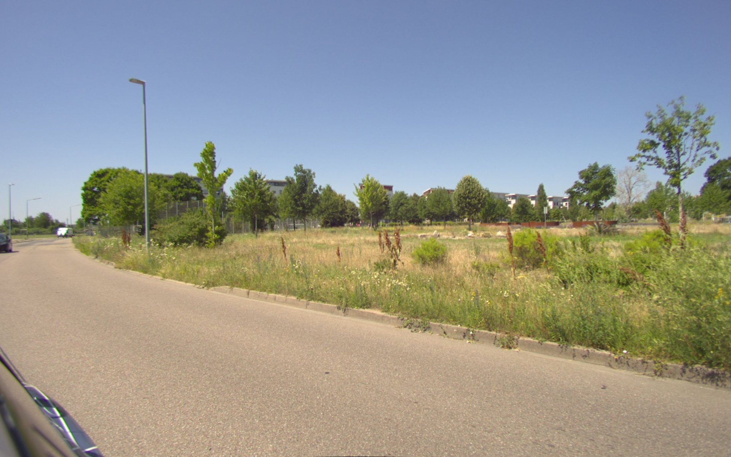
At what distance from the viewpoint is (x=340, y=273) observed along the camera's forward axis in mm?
10005

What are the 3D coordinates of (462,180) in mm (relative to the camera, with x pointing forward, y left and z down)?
(53072, -14398, -6302)

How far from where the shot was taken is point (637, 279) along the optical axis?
6.10 metres

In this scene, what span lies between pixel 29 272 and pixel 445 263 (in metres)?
16.6

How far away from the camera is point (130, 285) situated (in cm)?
1131

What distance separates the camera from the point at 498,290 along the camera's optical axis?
23.0 ft

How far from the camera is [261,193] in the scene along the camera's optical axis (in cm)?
2735

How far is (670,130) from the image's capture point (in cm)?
1436

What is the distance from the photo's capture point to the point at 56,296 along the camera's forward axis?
9.21 m

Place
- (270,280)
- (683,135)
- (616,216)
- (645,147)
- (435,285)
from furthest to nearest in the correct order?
(616,216) → (645,147) → (683,135) → (270,280) → (435,285)

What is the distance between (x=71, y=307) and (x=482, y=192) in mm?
49900

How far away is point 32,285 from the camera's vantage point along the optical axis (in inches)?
450

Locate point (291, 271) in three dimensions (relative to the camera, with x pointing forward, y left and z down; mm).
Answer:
(10415, 1869, 1185)

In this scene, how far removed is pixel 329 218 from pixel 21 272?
200ft

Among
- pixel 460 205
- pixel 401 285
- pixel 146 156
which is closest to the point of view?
pixel 401 285

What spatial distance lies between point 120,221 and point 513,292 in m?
56.2

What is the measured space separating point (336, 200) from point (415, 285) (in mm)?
69844

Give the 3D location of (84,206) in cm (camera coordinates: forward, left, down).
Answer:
(7850, 5691, -420)

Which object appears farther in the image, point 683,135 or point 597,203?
point 597,203

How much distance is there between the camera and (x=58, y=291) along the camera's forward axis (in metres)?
10.2

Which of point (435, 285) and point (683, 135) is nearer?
point (435, 285)

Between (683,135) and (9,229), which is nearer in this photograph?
(683,135)

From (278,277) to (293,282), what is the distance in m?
0.84
